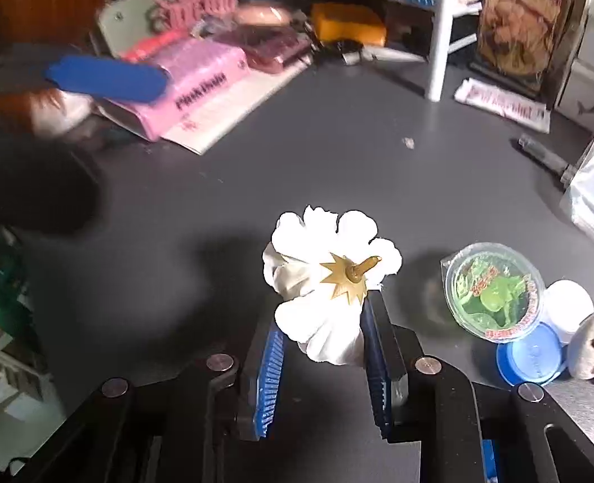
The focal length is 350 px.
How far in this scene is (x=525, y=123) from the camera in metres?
0.219

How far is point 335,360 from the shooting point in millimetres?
104

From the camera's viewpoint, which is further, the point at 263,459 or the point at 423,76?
the point at 423,76

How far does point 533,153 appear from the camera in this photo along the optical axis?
0.649ft

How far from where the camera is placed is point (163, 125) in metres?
0.236

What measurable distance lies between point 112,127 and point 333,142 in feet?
0.656

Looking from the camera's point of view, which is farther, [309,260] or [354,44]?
[354,44]

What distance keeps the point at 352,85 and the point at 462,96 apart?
0.311 ft

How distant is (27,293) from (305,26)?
343 mm

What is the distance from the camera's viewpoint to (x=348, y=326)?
10.6 cm

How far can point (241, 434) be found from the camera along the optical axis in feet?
0.229

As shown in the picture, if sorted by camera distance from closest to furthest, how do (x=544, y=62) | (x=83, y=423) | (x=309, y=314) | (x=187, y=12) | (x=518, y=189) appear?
(x=83, y=423)
(x=309, y=314)
(x=518, y=189)
(x=544, y=62)
(x=187, y=12)

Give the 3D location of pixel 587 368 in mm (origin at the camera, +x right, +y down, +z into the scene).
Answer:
(120, 58, 100)

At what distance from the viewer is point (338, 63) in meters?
0.293

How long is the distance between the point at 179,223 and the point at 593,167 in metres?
0.253

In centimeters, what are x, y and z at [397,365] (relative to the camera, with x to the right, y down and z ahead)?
(2.4, 3.0, 7.8)

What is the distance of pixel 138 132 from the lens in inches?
9.42

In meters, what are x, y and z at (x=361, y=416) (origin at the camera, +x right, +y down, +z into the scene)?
(0.025, 0.071, 0.125)

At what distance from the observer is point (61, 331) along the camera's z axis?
0.517 feet

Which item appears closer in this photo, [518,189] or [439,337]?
[439,337]

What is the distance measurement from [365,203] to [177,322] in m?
0.118

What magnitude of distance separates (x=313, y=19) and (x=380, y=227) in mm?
265

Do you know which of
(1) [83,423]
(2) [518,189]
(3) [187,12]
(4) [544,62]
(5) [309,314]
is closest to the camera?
(1) [83,423]
